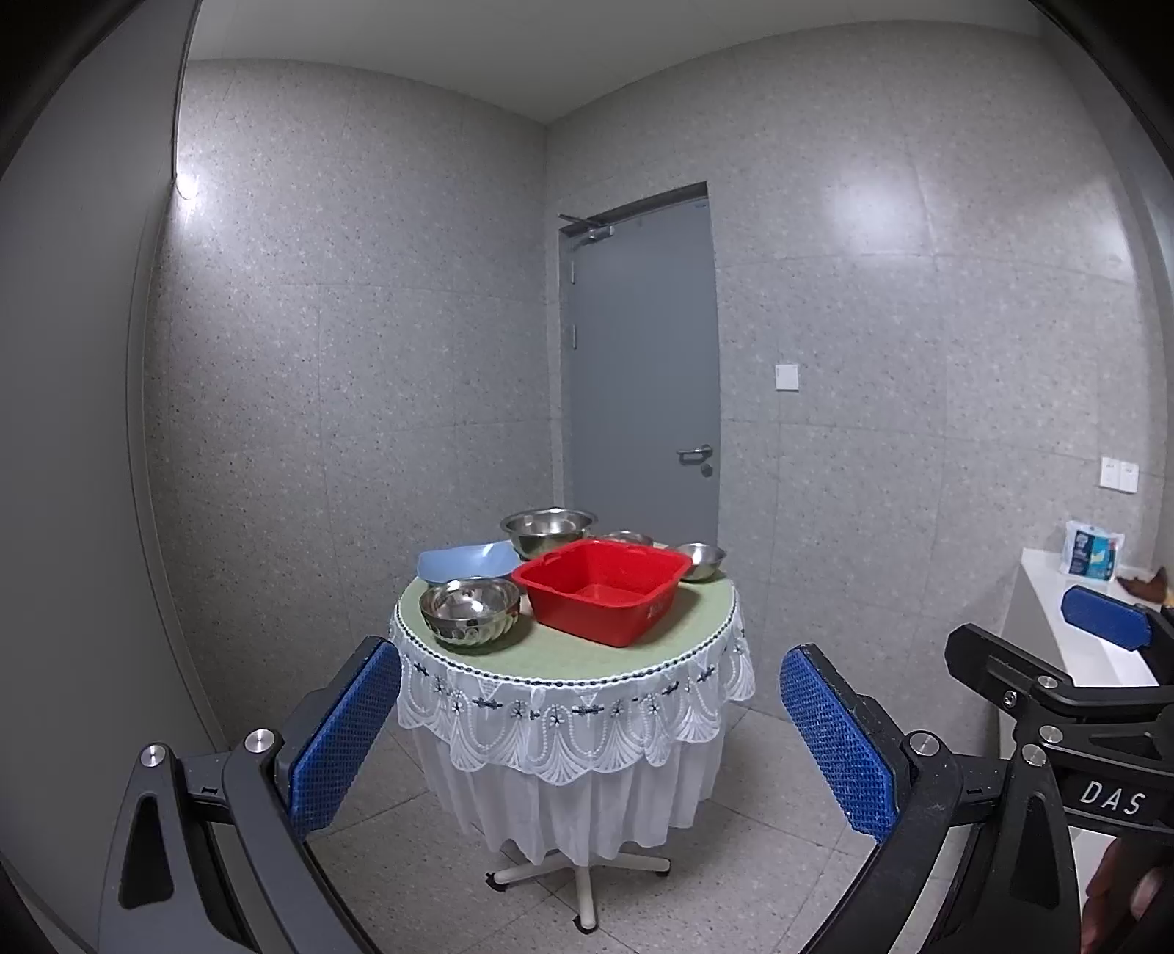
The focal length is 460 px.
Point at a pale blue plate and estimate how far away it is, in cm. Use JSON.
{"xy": [463, 562], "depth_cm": 89.7}
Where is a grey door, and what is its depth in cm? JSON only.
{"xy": [643, 368], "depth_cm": 211.0}
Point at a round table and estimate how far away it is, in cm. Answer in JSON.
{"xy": [588, 654], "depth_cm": 63.6}
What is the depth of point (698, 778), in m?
0.646
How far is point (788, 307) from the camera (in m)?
1.515
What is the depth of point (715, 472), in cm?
192.3
